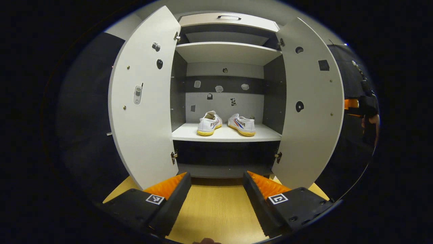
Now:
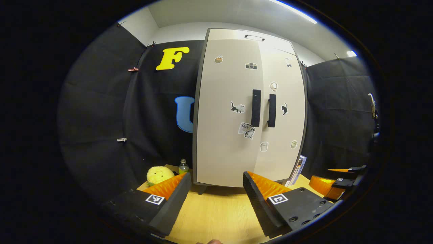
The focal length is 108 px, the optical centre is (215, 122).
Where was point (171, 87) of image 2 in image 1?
hidden
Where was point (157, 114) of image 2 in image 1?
hidden
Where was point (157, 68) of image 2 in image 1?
hidden
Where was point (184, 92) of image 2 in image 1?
hidden
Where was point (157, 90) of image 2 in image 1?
hidden
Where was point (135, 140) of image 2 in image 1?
hidden
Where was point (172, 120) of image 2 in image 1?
hidden
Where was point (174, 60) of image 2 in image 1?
hidden
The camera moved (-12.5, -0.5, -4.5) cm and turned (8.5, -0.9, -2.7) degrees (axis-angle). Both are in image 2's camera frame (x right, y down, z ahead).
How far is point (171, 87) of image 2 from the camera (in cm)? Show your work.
In image 1: hidden, so can't triangulate
Depth ≈ 78.6 cm
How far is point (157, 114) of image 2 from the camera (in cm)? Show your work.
In image 1: hidden, so can't triangulate
Depth ≈ 78.5 cm
